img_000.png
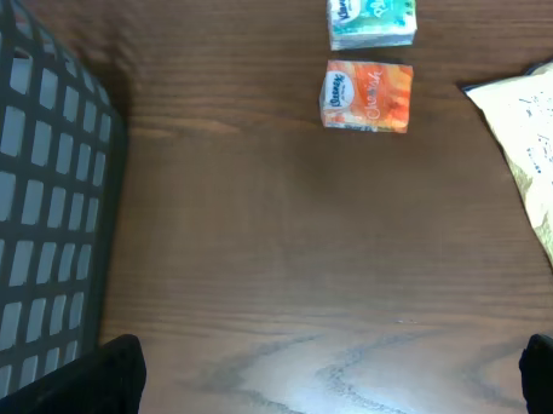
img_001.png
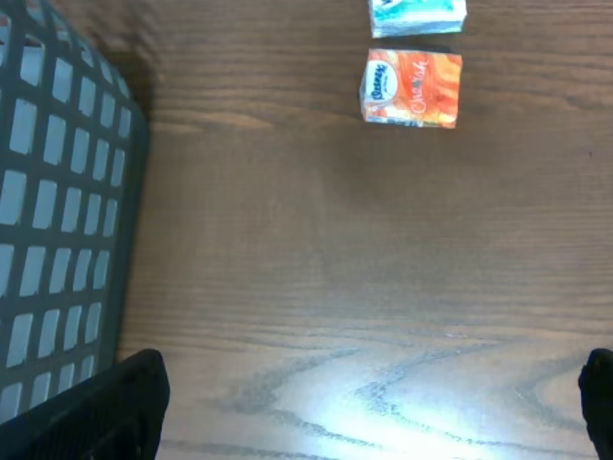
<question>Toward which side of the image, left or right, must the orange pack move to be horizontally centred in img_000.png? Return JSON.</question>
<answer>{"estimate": "left"}</answer>
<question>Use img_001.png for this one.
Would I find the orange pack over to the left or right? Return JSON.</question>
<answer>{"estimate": "right"}</answer>
